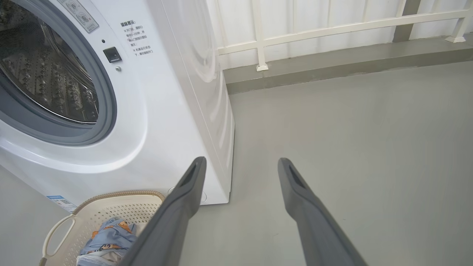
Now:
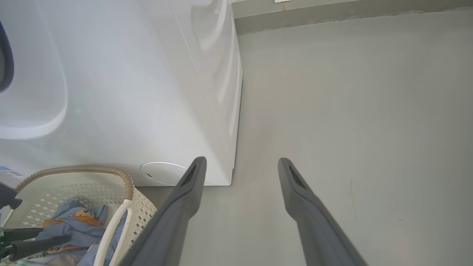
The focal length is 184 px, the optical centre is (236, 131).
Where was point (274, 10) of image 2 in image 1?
[256, 77]
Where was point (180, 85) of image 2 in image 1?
[202, 138]
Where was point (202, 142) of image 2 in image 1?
[211, 169]
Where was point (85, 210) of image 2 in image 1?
[126, 223]
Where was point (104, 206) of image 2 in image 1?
[135, 225]
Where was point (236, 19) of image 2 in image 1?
[228, 84]
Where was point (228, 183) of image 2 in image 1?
[226, 201]
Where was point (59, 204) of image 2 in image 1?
[101, 223]
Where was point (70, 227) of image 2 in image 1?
[116, 232]
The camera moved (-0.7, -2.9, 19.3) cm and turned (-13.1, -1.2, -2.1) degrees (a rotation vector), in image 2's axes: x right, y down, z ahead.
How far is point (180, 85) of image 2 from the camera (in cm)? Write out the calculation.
Same point in image 1: (202, 138)
Lens distortion: small
With the camera's turn undone = (202, 138) rotated by (13.1, 1.2, 2.1) degrees = (206, 94)
Parallax in x = 206 − 180 = 26 px
Pixels from centre = 206 − 236 = -30 px
Depth = (focal length × move right − pixels from centre × move ahead) ÷ parallax = (184 × (-0.7) − (-30) × 19.3) ÷ 26 = (-128.8 − (-579)) ÷ 26 = 450.2 ÷ 26 = 17.3 cm
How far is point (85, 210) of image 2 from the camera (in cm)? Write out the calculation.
Same point in image 1: (126, 223)
Lens distortion: too large to triangulate
Depth by eye ≈ 32.9 cm
